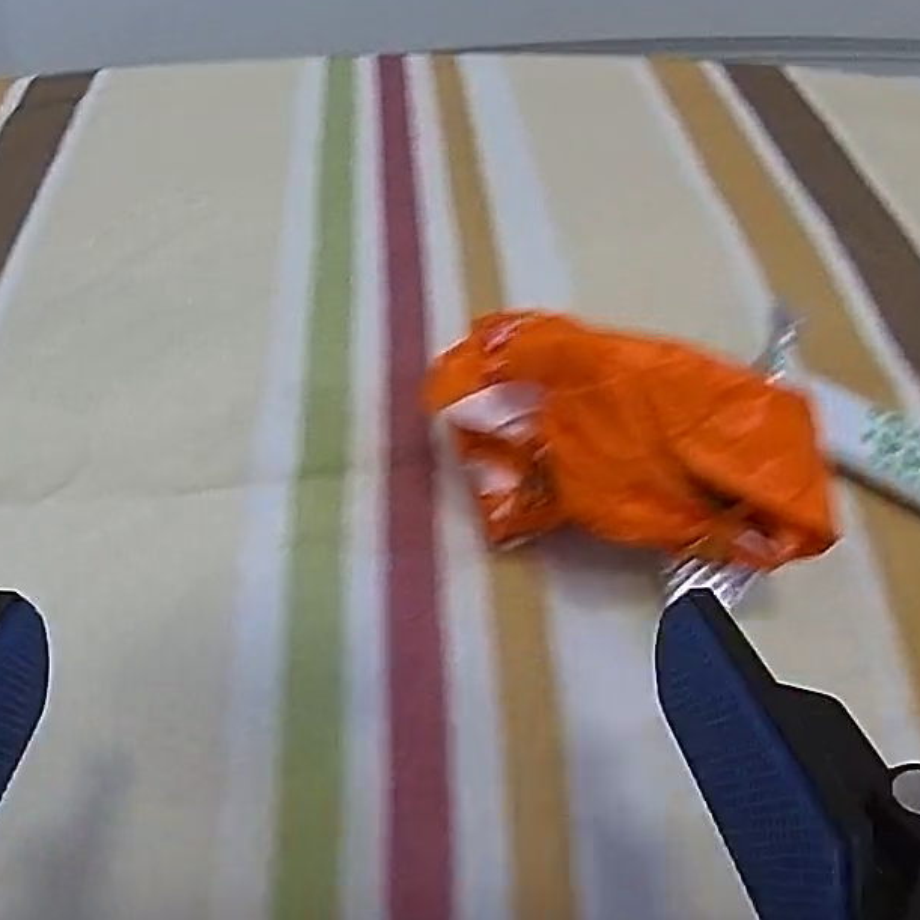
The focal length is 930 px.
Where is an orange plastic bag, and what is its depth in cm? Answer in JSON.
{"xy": [649, 441], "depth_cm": 15.2}
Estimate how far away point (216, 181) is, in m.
0.296
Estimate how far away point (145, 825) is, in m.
0.151
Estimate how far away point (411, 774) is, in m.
0.157
